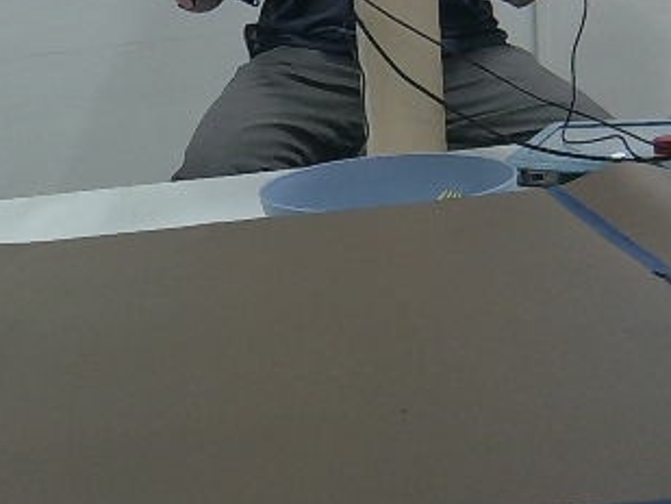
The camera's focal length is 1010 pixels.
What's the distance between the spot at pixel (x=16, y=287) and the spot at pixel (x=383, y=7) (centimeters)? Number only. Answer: 77.0
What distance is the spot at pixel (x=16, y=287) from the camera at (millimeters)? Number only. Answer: 575
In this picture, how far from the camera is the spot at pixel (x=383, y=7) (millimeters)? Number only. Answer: 1235
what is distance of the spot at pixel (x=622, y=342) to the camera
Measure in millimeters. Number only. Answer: 426
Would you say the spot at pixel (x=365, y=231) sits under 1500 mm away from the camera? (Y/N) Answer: Y
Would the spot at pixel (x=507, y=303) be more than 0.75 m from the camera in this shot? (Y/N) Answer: N
